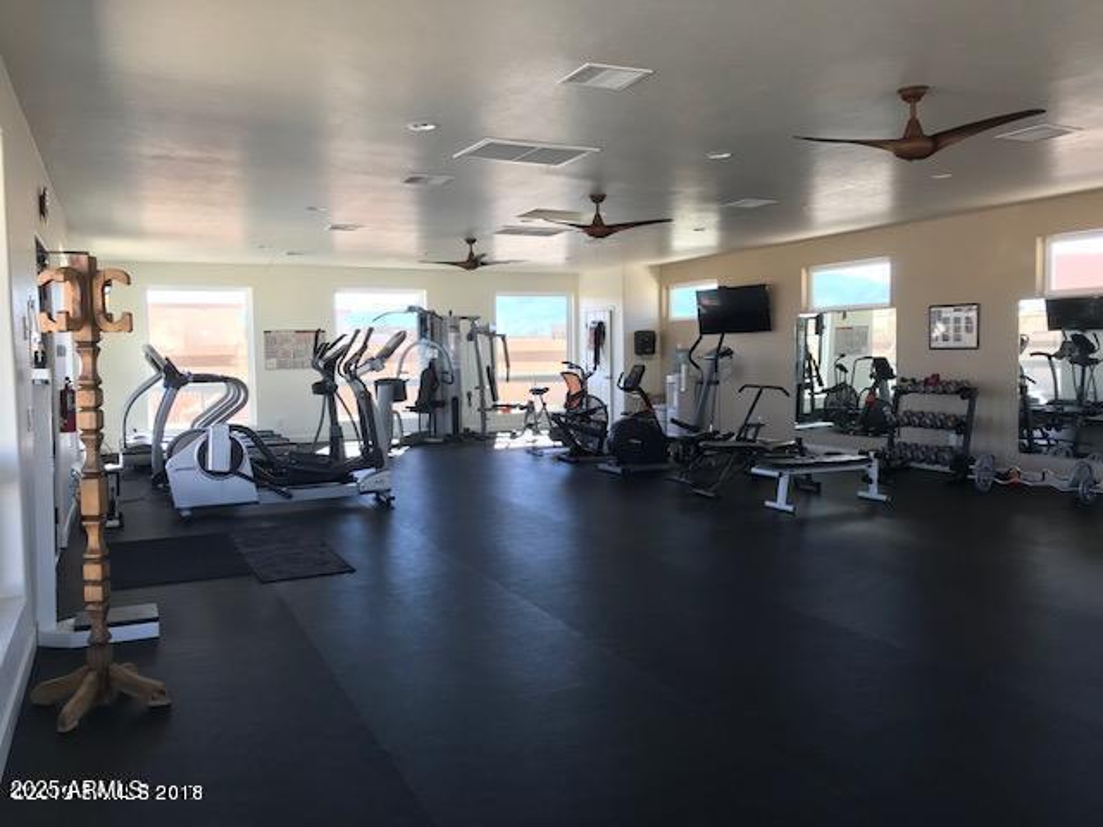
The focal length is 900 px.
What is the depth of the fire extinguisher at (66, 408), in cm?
542.2
